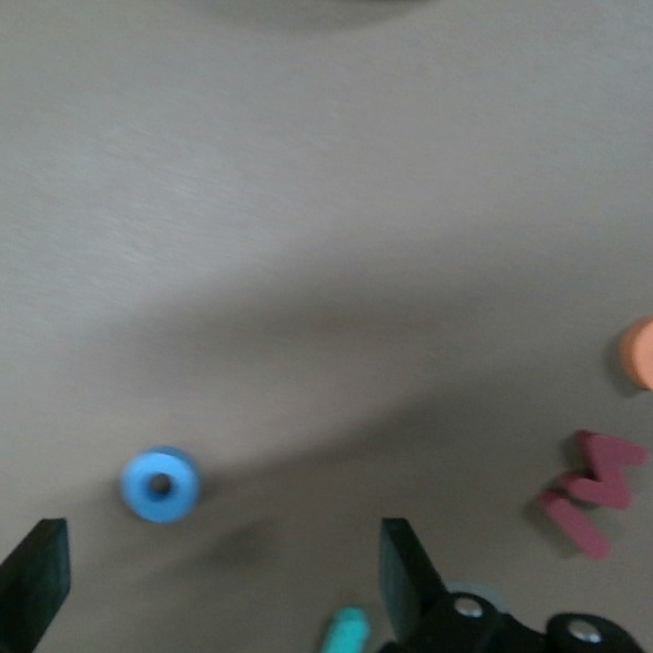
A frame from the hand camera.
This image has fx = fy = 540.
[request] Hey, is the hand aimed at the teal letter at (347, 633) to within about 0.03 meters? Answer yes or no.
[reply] No
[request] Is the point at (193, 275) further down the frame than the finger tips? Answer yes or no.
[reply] No.
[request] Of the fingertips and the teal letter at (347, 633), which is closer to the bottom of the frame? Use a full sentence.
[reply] The teal letter at (347, 633) is nearer the bottom of the frame than the fingertips.
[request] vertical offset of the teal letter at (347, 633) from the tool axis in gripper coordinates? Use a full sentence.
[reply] The up/down move of the end effector in its own frame that lines it up with the teal letter at (347, 633) is 0.050 meters down.
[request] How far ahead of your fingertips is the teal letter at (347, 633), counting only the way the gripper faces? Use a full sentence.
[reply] Ignoring sideways offset, the teal letter at (347, 633) is ahead of the fingertips along the gripper's axis by 0.023 meters.
